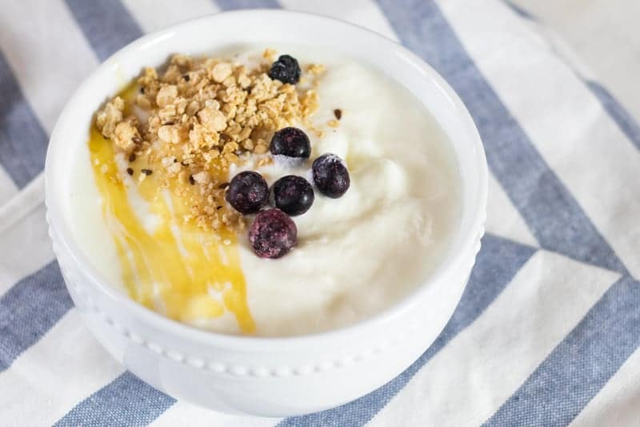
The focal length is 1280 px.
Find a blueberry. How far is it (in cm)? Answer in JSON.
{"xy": [273, 234], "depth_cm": 38.1}
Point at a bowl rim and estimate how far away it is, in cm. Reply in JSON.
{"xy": [256, 339], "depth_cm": 35.6}
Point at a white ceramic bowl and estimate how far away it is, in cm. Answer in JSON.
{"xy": [257, 356], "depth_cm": 35.8}
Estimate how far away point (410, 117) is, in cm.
44.0
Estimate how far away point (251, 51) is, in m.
0.463
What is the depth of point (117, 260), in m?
0.389
